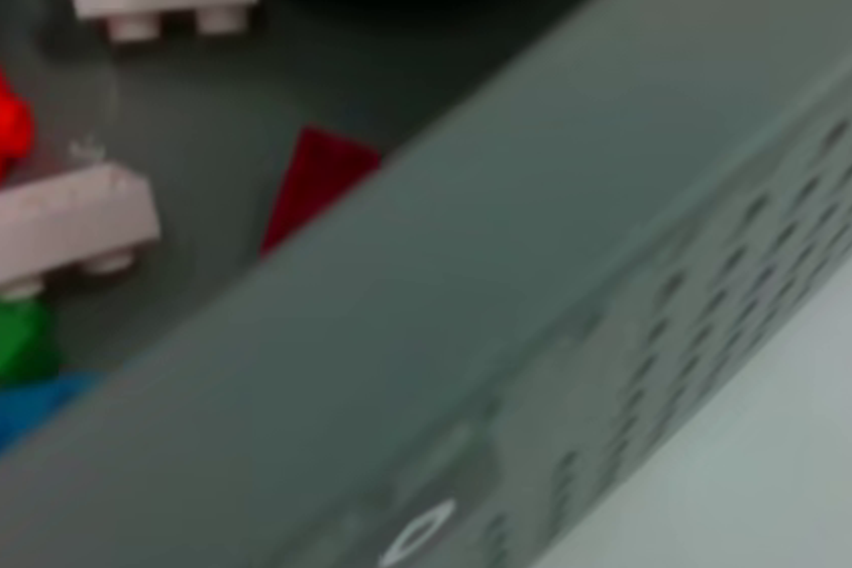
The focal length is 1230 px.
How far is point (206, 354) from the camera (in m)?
0.050
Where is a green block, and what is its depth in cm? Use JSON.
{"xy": [7, 338], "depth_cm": 20.1}
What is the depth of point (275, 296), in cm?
5.1
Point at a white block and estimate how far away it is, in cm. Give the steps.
Position in the image: (87, 217)
Edge pixels: (35, 182), (58, 268)
Size in pixels = √((58 − 35)² + (268 − 182)²) = 89 px
Physical size ≈ 1.5 cm
Distance from the camera = focal length × physical size ÷ size in pixels = 1230 × 1.5 ÷ 89 = 20.7 cm
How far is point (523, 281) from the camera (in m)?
0.052
